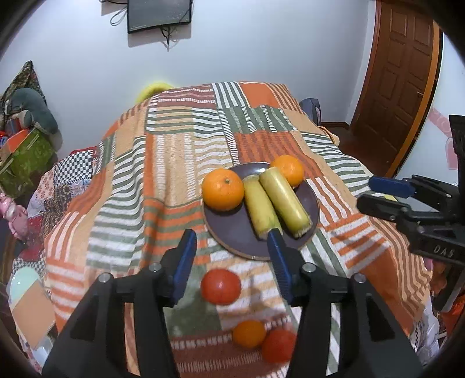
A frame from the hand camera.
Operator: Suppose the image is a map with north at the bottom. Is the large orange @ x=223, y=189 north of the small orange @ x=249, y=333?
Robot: no
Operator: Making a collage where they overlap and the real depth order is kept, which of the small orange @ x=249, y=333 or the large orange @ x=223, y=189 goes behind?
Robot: the large orange
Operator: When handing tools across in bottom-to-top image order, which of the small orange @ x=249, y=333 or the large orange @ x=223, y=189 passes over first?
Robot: the small orange
